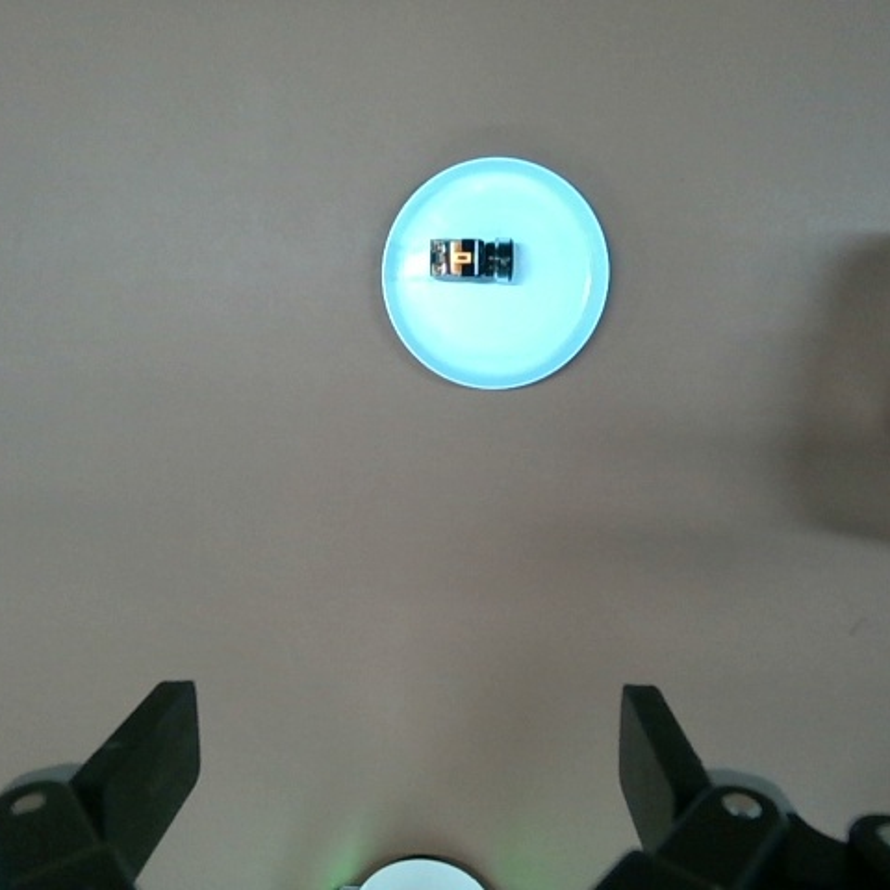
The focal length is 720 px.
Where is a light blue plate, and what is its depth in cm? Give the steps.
Location: (488, 334)
Endpoints: (495, 158), (495, 388)
Span in pixels = 388 - 158 = 230 px
Physical span: about 18.5 cm
Distance from the camera = focal length * physical span / span in pixels = 720 * 18.5 / 230 = 57.9 cm
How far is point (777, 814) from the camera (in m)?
0.104
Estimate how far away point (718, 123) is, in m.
0.572
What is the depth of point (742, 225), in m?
0.585
